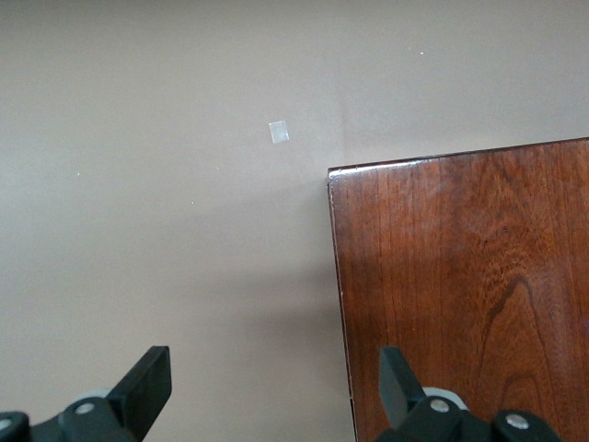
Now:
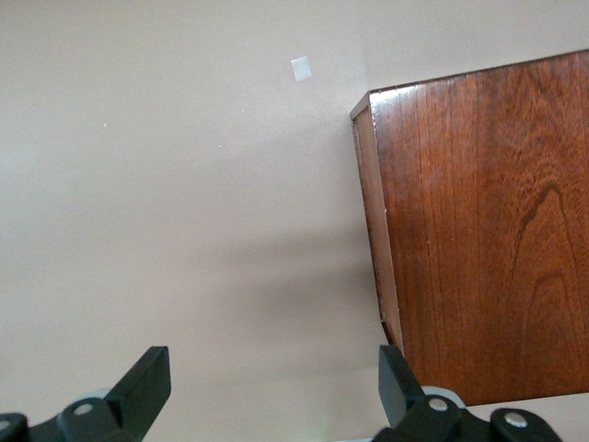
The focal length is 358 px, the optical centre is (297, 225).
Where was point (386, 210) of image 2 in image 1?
[343, 293]
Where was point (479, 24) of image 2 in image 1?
[457, 100]
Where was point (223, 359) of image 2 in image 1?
[178, 428]
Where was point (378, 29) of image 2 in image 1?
[357, 99]
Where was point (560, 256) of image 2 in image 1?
[530, 355]
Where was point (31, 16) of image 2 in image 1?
[19, 66]
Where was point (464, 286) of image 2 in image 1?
[426, 382]
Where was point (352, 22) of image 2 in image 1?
[332, 90]
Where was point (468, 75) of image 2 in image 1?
[431, 160]
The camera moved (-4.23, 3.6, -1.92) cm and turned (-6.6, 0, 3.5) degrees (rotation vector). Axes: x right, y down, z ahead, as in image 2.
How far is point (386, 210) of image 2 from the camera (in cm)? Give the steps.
Match in image 1: (343, 293)
Lens distortion: small
With the camera's turn undone = (343, 293) rotated by (6.6, 0, -3.5) degrees = (345, 248)
Parallax in x = 345 − 386 = -41 px
Pixels from centre = 345 − 297 = 48 px
Depth = (focal length × move right − pixels from centre × move ahead) ÷ parallax = (358 × (-4.23) − 48 × (-1.92)) ÷ (-41) = (-1514.34 − (-92.16)) ÷ (-41) = -1422.18 ÷ (-41) = 34.7 cm
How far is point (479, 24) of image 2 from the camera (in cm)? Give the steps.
Match in image 1: (457, 100)
Lens distortion: small
With the camera's turn undone = (457, 100) rotated by (6.6, 0, -3.5) degrees = (455, 41)
Parallax in x = 455 − 479 = -24 px
Pixels from centre = 455 − 297 = 158 px
Depth = (focal length × move right − pixels from centre × move ahead) ÷ parallax = (358 × (-4.23) − 158 × (-1.92)) ÷ (-24) = (-1514.34 − (-303.36)) ÷ (-24) = -1210.98 ÷ (-24) = 50.5 cm
